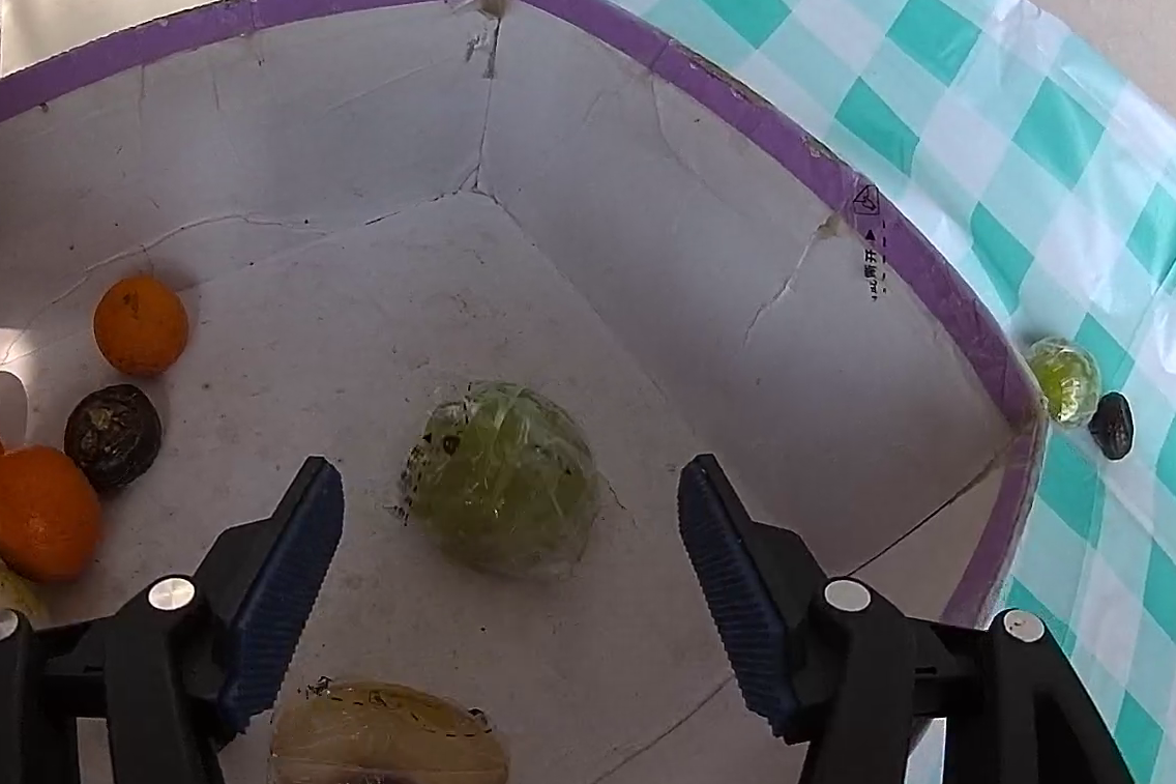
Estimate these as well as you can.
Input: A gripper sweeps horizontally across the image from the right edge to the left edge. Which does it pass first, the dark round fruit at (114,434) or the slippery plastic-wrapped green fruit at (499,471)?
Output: the slippery plastic-wrapped green fruit
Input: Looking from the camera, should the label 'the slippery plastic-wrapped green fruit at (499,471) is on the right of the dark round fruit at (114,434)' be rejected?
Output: no
